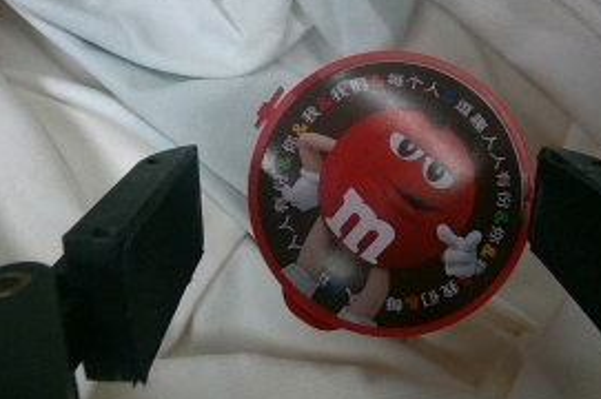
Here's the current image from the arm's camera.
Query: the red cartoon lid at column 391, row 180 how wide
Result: 5.6 centimeters
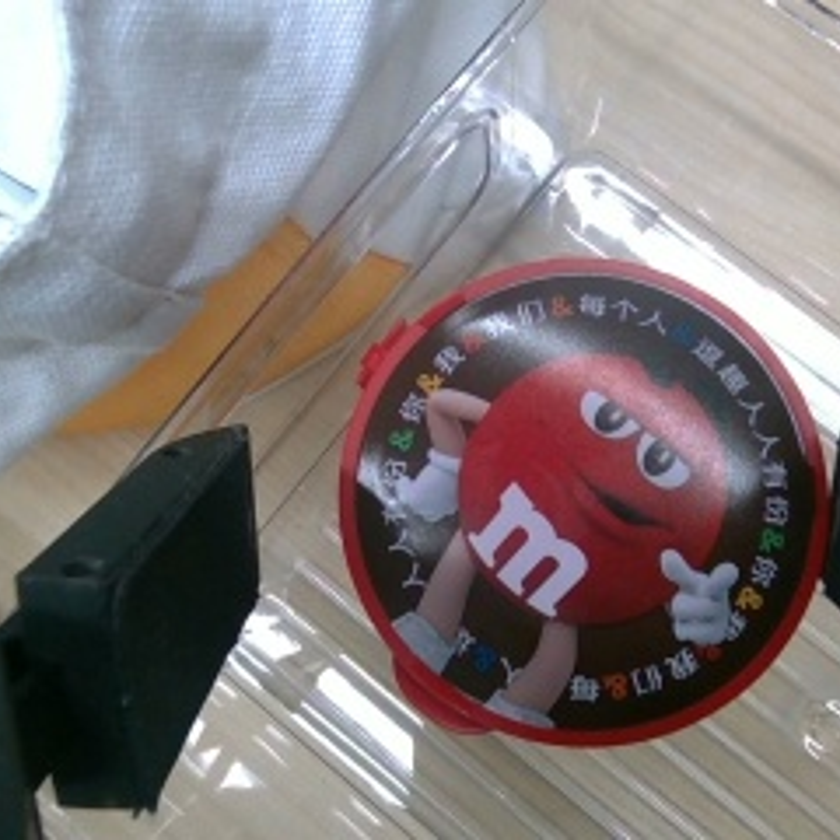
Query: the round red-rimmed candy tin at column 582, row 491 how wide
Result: 5.7 centimeters
